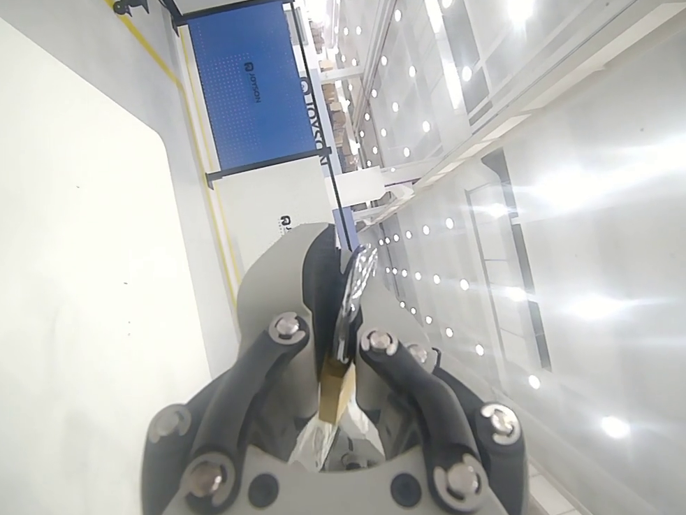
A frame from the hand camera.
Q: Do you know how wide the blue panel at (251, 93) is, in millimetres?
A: Roughly 947 millimetres.
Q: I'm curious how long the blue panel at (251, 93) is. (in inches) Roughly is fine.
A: Roughly 61 inches.
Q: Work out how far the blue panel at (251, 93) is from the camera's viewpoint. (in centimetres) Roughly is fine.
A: Roughly 324 centimetres.
